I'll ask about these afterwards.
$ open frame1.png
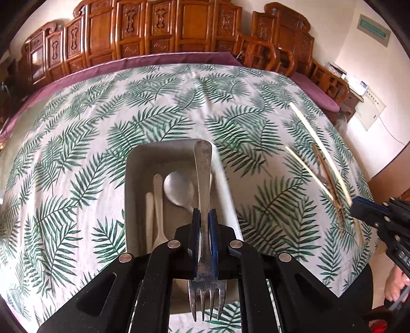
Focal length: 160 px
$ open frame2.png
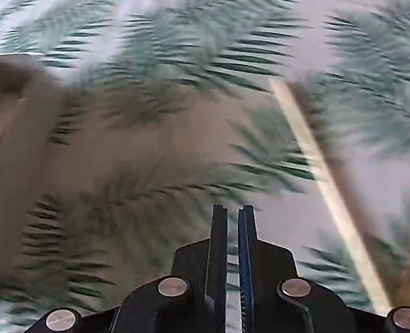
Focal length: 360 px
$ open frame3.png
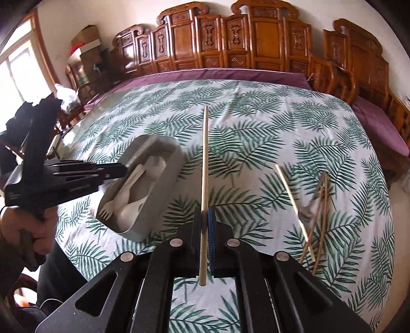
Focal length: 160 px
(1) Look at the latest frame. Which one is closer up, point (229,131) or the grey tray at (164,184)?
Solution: grey tray at (164,184)
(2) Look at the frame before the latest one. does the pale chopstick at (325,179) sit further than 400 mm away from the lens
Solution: no
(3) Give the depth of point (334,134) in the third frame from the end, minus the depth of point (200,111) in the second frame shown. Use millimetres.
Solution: 133
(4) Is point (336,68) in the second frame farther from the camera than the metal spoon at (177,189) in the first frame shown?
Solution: yes
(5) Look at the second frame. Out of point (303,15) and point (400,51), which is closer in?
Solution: point (400,51)
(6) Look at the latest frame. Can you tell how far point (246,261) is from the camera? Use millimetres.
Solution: 65
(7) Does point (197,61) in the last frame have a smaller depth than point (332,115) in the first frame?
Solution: no
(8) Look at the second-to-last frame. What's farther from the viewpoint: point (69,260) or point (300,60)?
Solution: point (300,60)
